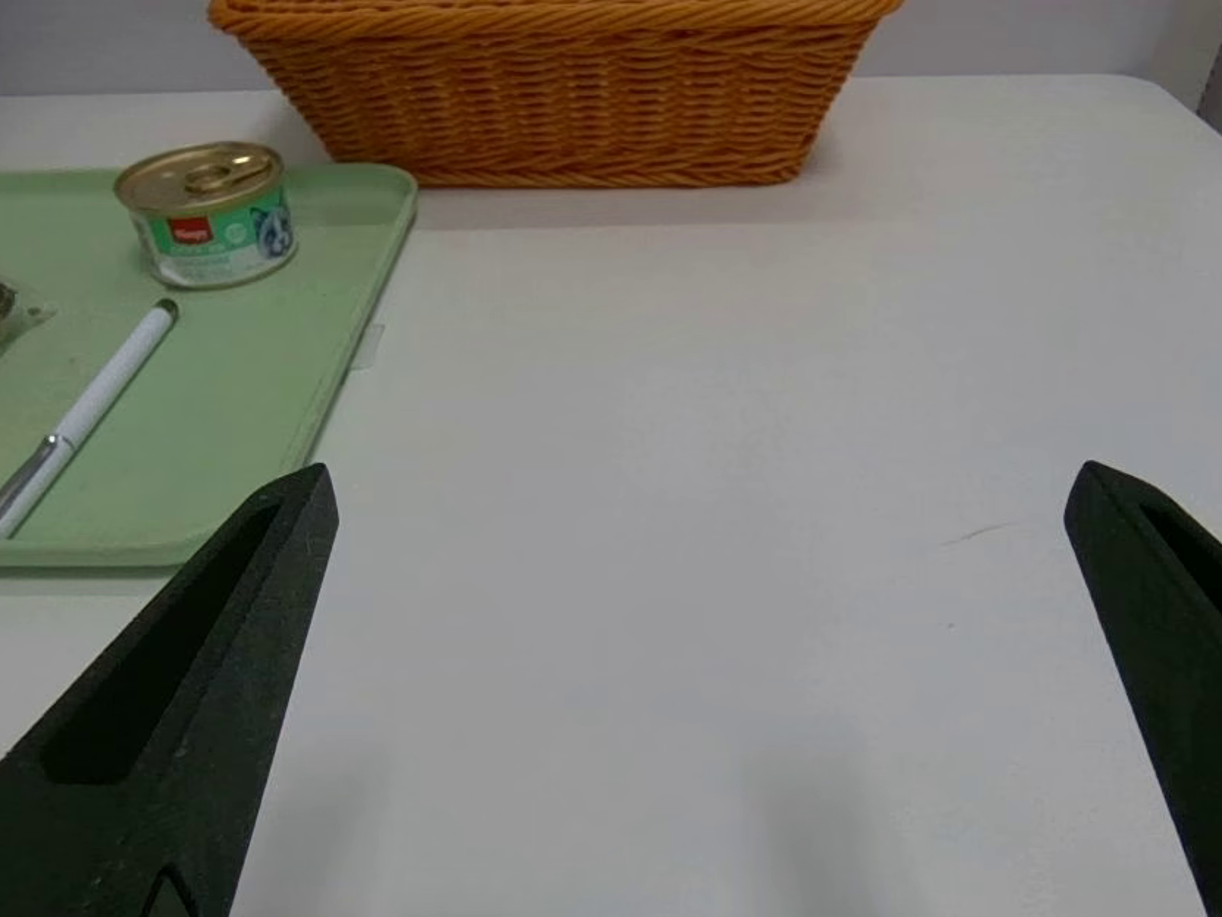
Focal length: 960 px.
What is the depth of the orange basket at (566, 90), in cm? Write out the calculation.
True span ≈ 24.0 cm
Edge pixels: (284, 94), (837, 94)
Apparent span = 837 - 284 = 553 px
Distance from the camera = focal length · true span / apparent span = 960 · 24.0 / 553 = 41.7 cm
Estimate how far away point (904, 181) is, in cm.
44.3
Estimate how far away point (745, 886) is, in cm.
19.3
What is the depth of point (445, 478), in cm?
28.8
